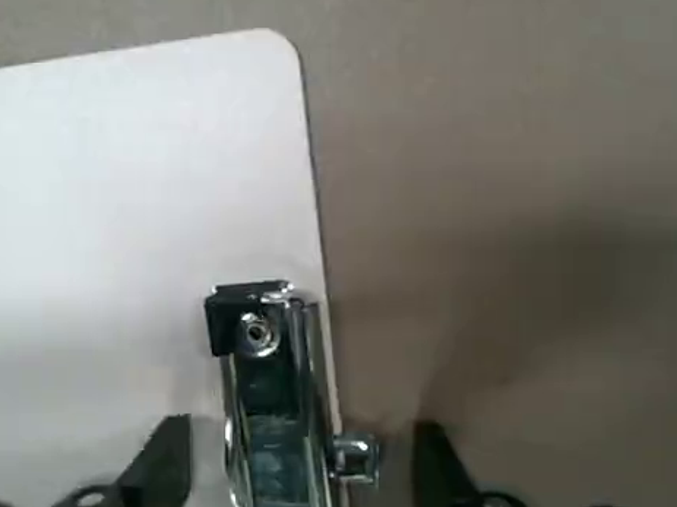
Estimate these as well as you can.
how far is it point <179, 85> to the clip located at <281, 439>
Answer: approximately 92 mm
So how far away from us is the clip located at <281, 439> in this picture?
Answer: approximately 141 mm
Compute the depth of point <353, 490> in camera coordinates.
Answer: approximately 153 mm
Not the pixel distance, the real one: how far is point <451, 184> from point <113, 314>?
Answer: approximately 96 mm
Along the viewing direction, how far away is point <451, 184>?
Answer: approximately 139 mm
